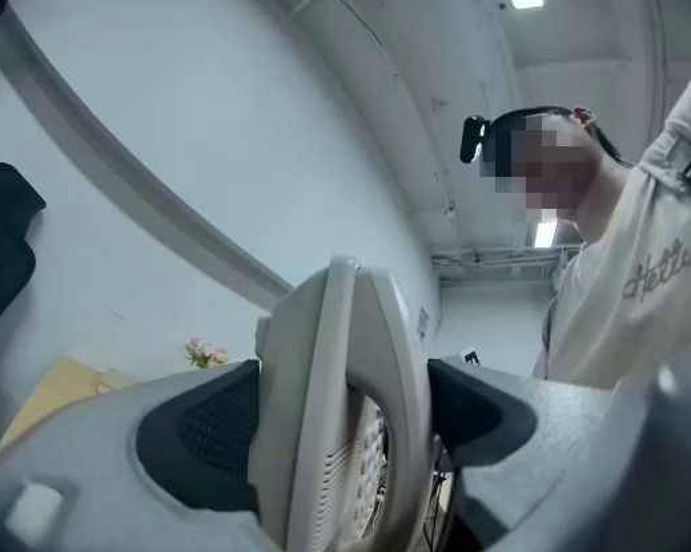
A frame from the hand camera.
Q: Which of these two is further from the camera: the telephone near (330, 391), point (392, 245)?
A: point (392, 245)
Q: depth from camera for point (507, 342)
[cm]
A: approximately 229.9 cm
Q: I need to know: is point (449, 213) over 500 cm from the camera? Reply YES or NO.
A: NO
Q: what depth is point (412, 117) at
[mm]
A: approximately 1449 mm
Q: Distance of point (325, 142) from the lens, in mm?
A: approximately 1213 mm
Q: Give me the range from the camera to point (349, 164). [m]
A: approximately 1.405 m
